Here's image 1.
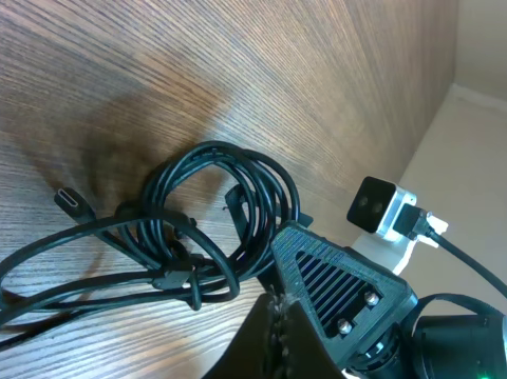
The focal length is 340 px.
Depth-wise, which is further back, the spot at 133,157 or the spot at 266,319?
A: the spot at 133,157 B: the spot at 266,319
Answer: A: the spot at 133,157
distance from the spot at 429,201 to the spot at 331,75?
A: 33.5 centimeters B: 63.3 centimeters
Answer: B: 63.3 centimeters
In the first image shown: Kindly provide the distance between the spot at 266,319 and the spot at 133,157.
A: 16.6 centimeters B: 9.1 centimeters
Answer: A: 16.6 centimeters
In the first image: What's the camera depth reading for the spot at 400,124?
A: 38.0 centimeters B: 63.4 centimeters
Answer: B: 63.4 centimeters
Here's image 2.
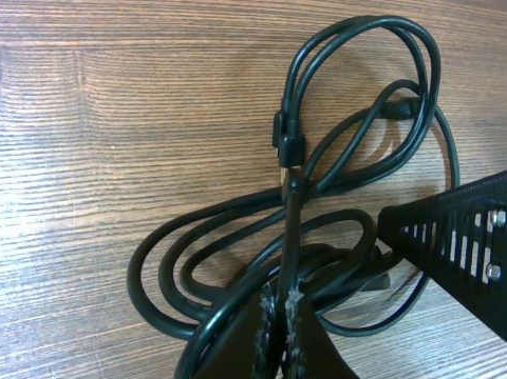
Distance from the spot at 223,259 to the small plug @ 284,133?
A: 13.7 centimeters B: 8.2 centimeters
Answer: B: 8.2 centimeters
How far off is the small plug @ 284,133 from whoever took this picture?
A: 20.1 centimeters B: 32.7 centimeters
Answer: A: 20.1 centimeters
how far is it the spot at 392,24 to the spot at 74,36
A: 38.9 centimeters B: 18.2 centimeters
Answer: B: 18.2 centimeters
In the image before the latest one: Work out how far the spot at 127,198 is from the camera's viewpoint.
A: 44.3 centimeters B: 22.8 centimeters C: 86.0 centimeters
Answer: B: 22.8 centimeters
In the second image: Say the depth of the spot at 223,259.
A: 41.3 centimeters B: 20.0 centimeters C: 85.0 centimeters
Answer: B: 20.0 centimeters
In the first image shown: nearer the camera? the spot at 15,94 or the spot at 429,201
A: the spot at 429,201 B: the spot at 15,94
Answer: B: the spot at 15,94
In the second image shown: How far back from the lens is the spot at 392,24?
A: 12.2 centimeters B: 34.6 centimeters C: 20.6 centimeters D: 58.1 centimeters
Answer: C: 20.6 centimeters
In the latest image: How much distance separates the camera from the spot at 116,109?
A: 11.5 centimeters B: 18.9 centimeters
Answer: B: 18.9 centimeters
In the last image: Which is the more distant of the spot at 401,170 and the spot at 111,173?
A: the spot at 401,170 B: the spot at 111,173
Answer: A: the spot at 401,170
